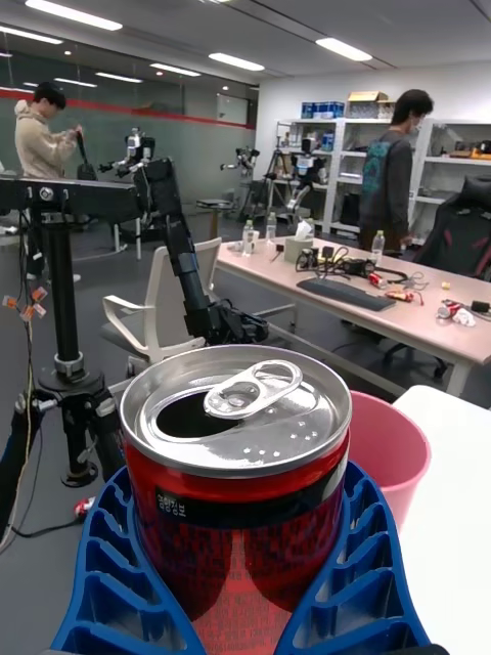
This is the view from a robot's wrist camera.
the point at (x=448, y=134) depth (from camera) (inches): 229.3
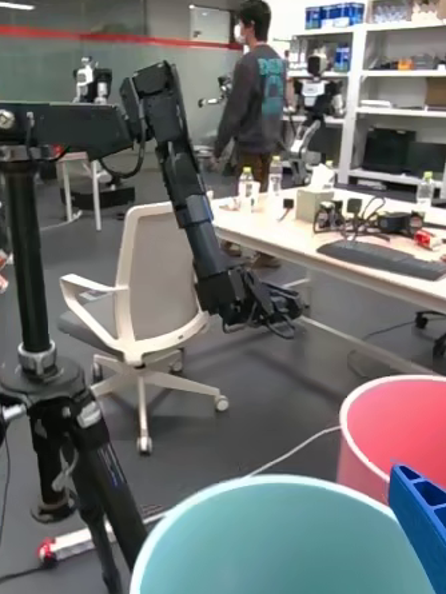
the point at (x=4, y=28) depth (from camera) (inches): 243.7
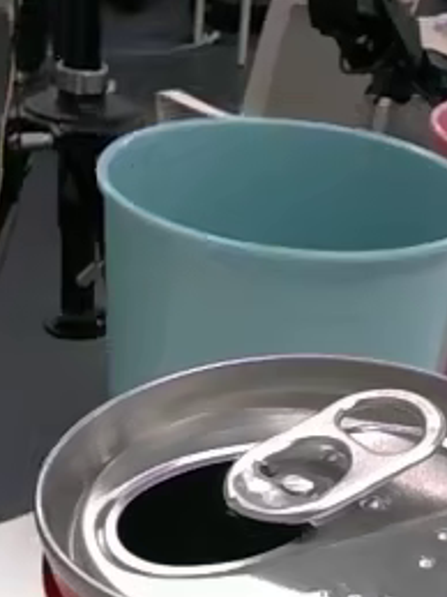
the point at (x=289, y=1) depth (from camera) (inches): 72.0
